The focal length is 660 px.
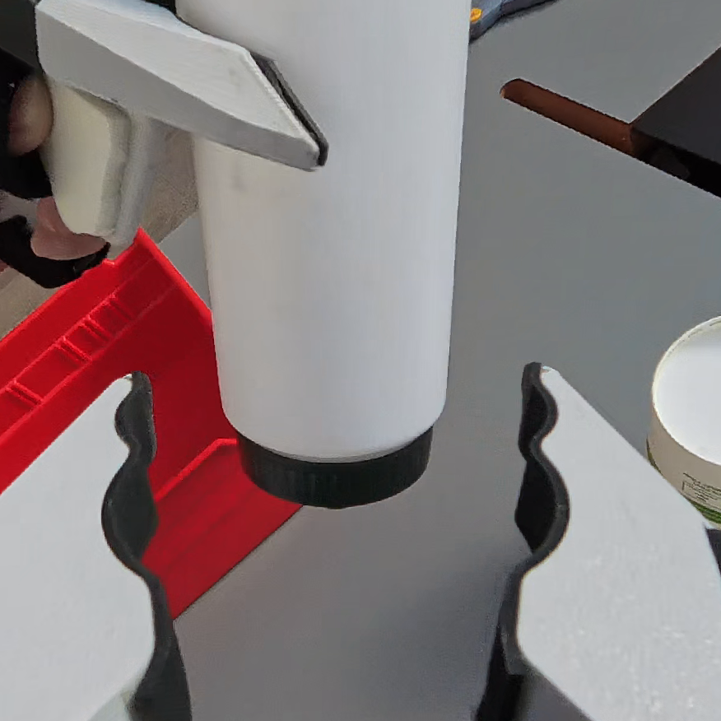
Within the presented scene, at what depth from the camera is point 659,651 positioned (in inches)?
2.78

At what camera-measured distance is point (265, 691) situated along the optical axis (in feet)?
1.12

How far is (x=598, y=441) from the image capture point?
0.11m

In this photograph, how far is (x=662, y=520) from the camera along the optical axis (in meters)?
0.09

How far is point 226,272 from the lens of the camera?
0.17m

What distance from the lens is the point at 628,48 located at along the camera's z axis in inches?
20.10

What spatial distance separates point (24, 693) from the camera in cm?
6.4

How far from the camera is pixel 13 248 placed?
234 millimetres
